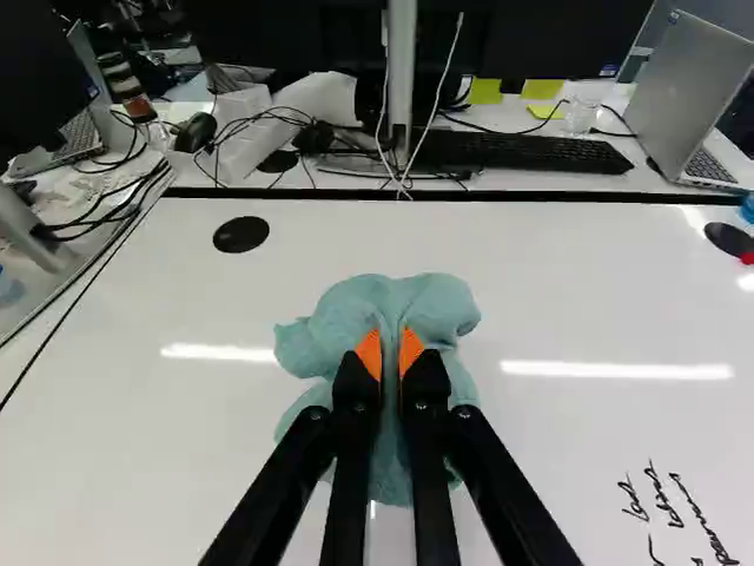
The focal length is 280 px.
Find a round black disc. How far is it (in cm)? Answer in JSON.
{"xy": [242, 235], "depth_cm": 46.3}
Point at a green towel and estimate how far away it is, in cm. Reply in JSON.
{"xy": [354, 309], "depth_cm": 20.5}
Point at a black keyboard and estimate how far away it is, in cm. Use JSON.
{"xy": [523, 151], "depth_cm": 55.9}
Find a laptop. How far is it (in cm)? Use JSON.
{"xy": [695, 94], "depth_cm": 48.0}
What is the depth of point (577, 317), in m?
0.370
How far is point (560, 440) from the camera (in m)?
0.284
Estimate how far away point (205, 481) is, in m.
0.261
